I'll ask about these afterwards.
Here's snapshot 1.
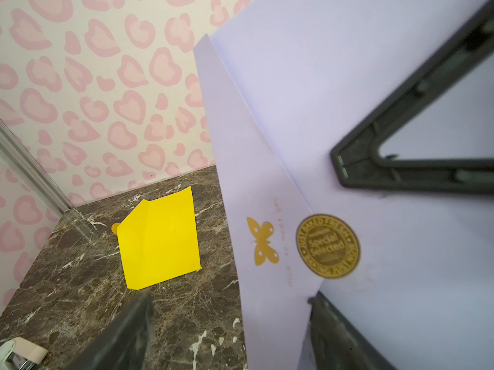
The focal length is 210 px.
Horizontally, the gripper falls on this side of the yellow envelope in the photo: right
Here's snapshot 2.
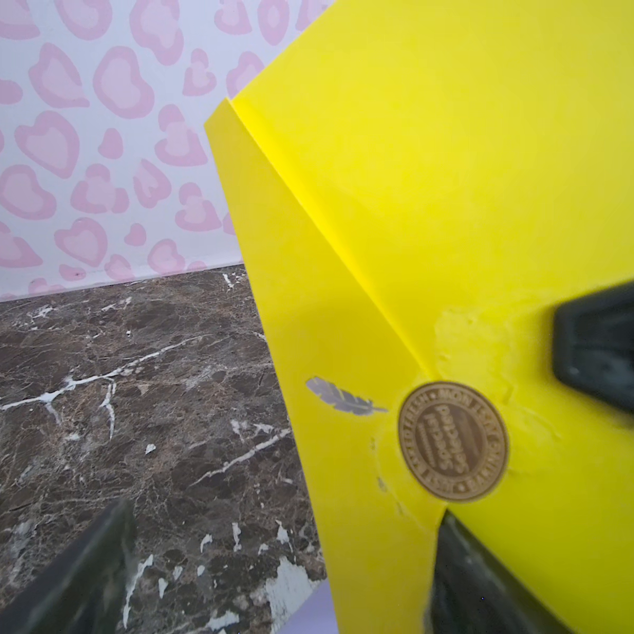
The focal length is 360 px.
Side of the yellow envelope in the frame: right.
